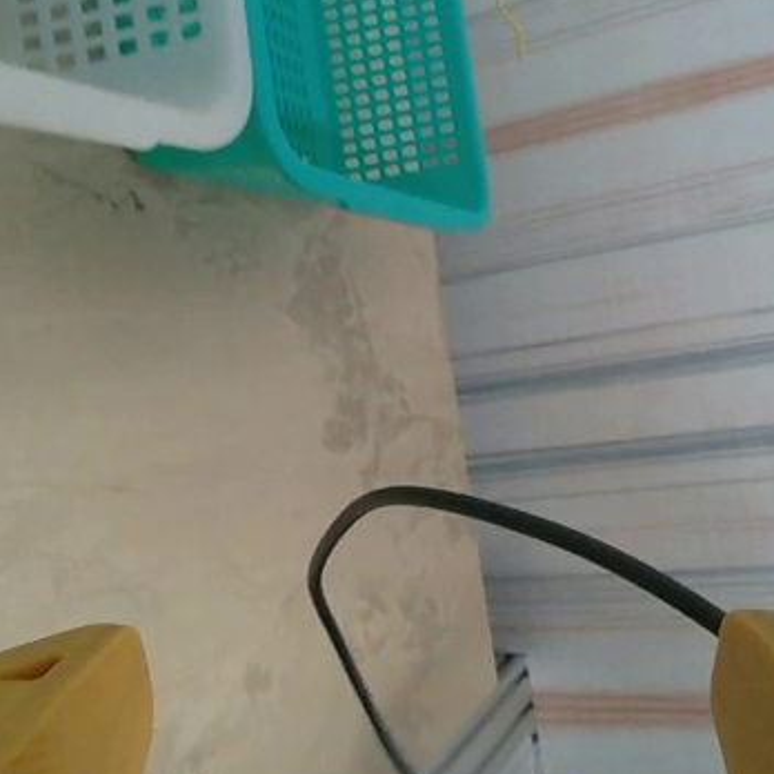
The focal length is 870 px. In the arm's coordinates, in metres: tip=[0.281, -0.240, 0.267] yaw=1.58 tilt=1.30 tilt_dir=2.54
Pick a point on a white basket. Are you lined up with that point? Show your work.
White basket: pixel (116, 43)
Going straight down, the gripper lands: left of the picture
Error right in the picture ≈ 0.089 m
Error up in the picture ≈ 0.245 m
Picture right, in the arm's axes = (cos(yaw), sin(yaw)) = (cos(1.58), sin(1.58)) = (-0.009, 1.000)
Picture up, in the arm's axes = (-sin(yaw), cos(yaw)) = (-1.000, -0.009)
Move = error right × picture right + error up × picture up = 0.089 × (-0.009, 1.000) + 0.245 × (-1.000, -0.009) = (-0.246, 0.087) m
Goal = tip + move = (0.281, -0.240) + (-0.246, 0.087) = (0.035, -0.153) m
Distance to move = √((-0.246)² + 0.087²) = 0.261 m
Lined up (within 0.02 m)? 0.261 ≥ 0.02, so no
